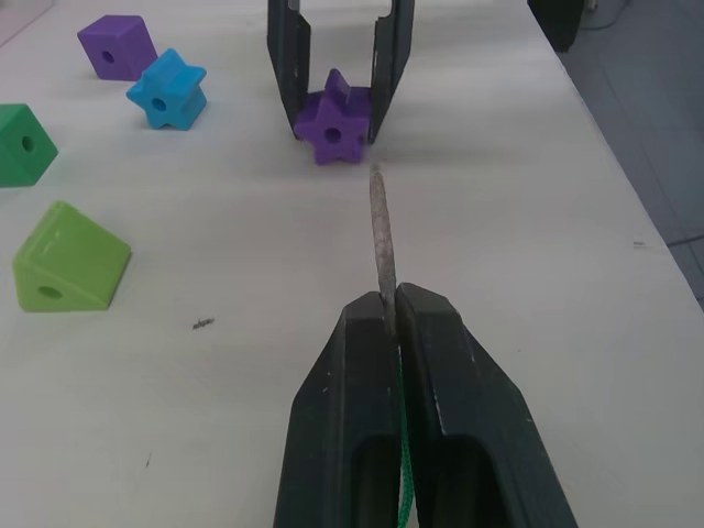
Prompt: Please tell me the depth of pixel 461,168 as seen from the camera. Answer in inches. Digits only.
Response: 7.6

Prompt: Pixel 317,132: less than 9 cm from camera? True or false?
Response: False.

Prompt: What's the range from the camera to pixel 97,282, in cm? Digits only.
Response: 15.5

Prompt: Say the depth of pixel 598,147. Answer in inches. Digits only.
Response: 7.7

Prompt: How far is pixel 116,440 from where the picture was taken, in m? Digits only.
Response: 0.124

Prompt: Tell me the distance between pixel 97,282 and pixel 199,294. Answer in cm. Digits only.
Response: 3.7

